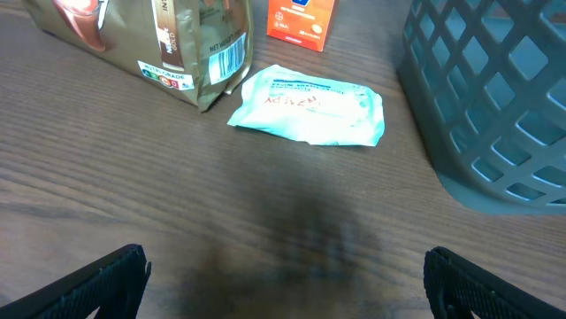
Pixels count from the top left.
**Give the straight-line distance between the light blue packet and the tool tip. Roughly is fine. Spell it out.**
one hundred sixty millimetres

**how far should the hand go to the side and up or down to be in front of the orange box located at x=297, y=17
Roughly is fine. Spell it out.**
right by thirteen millimetres and up by seventy-five millimetres

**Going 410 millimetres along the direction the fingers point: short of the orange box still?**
no

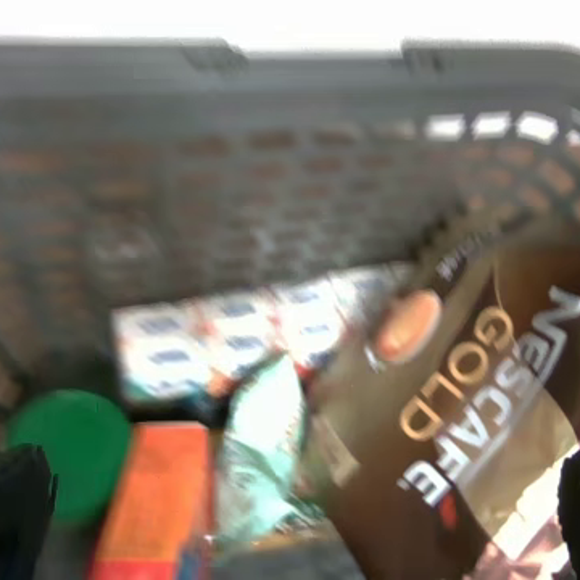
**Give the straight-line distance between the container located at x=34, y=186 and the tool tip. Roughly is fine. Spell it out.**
two hundred two millimetres

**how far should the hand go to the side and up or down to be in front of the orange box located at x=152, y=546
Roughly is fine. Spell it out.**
left by sixty-eight millimetres and down by one hundred thirty-three millimetres

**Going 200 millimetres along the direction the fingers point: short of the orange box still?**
no

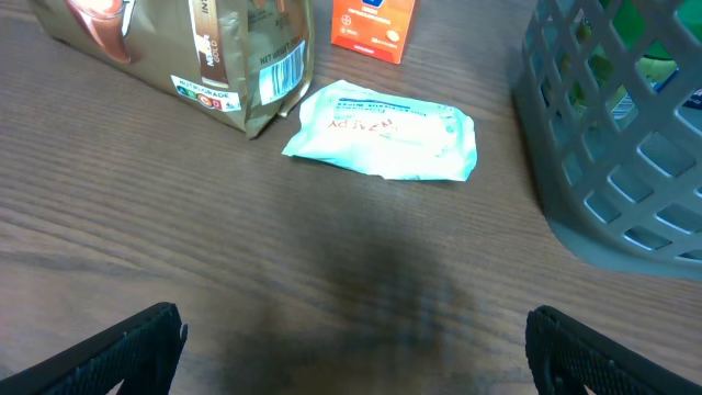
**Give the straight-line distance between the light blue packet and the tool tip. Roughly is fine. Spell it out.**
one hundred sixty millimetres

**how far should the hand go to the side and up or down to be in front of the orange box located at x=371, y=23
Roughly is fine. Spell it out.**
right by fifteen millimetres and up by seventy-three millimetres

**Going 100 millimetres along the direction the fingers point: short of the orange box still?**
yes

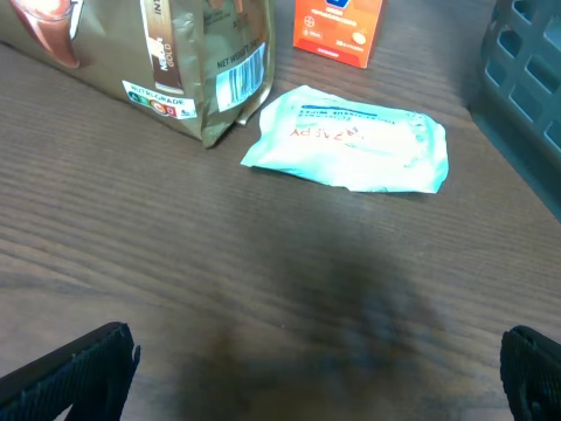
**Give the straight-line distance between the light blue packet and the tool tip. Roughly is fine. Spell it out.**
one hundred sixty millimetres

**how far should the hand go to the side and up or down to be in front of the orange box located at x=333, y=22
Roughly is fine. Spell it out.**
right by thirteen millimetres and up by seventy-five millimetres

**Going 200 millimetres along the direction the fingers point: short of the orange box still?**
yes

